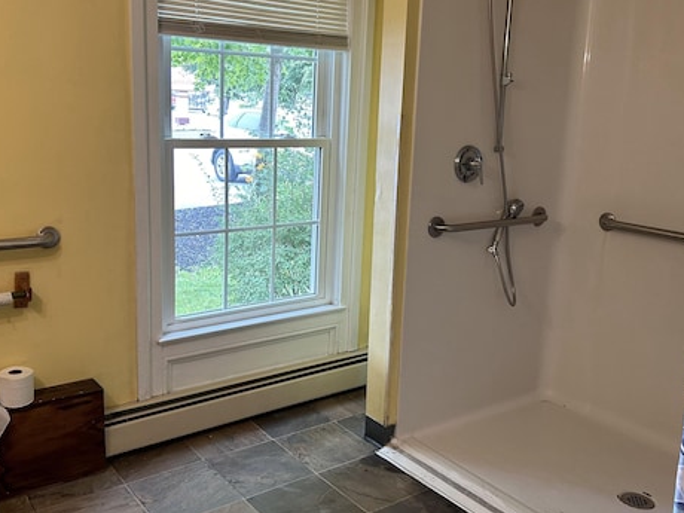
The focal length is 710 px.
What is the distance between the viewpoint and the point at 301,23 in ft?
8.62

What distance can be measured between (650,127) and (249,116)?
1.51m

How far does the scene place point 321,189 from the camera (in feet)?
9.46

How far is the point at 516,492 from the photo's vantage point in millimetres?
2379

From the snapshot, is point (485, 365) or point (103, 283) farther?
point (485, 365)

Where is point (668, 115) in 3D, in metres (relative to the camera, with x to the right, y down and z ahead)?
(1.20, -0.52, 2.58)

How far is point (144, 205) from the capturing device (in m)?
2.42

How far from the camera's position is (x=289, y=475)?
8.12 feet

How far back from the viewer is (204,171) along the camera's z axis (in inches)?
102

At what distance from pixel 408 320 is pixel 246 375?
27.9 inches

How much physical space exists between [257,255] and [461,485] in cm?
115

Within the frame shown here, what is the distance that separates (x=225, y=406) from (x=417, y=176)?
45.9 inches

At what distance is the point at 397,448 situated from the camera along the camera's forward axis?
2620mm

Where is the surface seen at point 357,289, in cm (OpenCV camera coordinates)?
(7, 14, 305)

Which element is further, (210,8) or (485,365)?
(485,365)

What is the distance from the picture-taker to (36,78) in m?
2.15

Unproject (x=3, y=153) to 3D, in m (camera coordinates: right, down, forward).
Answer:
(-1.03, -0.31, 2.13)

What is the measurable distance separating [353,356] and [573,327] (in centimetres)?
95

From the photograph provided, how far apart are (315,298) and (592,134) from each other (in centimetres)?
131

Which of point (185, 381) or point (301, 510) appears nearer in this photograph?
point (301, 510)

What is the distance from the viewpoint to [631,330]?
9.23ft
